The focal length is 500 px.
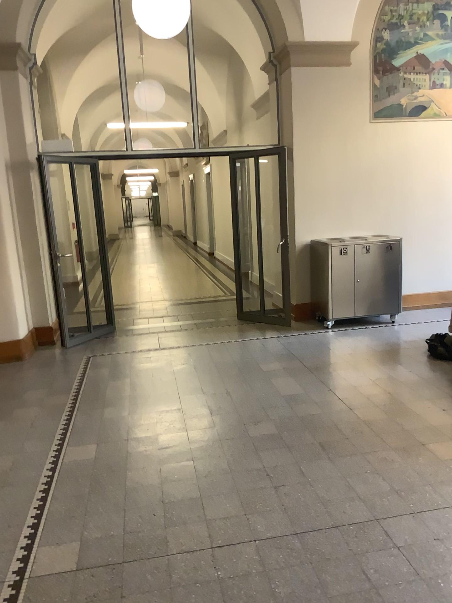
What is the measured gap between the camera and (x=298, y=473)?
9.23ft

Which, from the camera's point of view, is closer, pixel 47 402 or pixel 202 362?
pixel 47 402

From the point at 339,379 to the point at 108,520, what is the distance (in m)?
2.32

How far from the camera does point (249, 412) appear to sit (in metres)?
3.68

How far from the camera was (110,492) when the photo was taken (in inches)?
108

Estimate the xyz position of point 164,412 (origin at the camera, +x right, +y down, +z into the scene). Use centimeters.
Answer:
(-45, 88, 374)

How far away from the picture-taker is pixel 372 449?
3.02m

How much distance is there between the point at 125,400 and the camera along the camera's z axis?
13.1ft

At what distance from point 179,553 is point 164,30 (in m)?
3.94

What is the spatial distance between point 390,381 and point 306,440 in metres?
1.23

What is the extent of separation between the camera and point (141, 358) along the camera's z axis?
16.3 feet

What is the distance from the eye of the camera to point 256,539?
230 centimetres

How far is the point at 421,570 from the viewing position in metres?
2.06

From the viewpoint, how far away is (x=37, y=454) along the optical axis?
3207 mm

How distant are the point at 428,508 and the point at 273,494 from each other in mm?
764

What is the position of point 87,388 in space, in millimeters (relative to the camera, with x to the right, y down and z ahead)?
(-1183, 805, 4289)

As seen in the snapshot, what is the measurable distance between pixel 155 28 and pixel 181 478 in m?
3.58

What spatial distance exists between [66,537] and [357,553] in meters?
1.36

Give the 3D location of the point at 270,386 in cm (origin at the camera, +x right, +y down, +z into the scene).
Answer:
(38, 76, 414)
